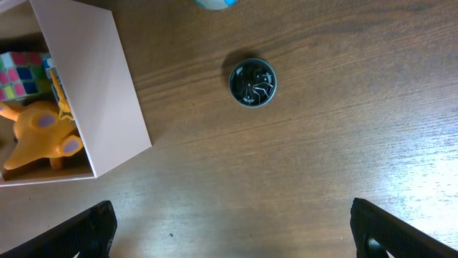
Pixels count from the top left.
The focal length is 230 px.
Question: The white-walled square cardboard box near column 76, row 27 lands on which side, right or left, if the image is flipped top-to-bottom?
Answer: left

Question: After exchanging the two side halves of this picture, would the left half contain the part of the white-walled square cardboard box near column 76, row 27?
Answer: no

